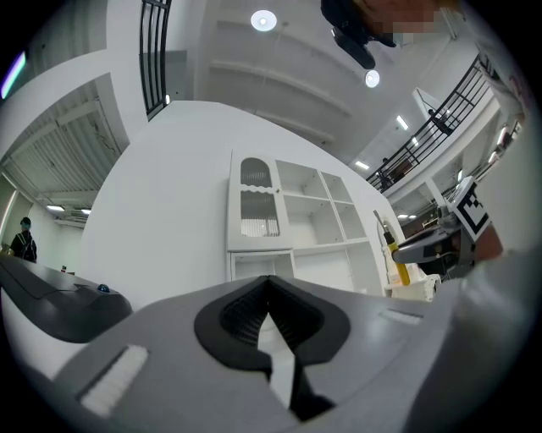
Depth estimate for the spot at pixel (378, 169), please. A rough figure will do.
Around 4.1m.
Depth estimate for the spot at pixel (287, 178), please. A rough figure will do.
Around 1.1m.
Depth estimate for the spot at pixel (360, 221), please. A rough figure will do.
Around 0.9m.
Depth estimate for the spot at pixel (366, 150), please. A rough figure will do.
Around 4.5m.
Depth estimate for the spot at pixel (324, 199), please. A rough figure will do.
Around 0.9m.
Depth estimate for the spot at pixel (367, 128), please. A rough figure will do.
Around 4.0m.
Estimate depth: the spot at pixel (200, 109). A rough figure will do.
Around 1.4m.
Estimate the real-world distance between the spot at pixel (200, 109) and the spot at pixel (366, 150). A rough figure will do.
Around 6.3m.
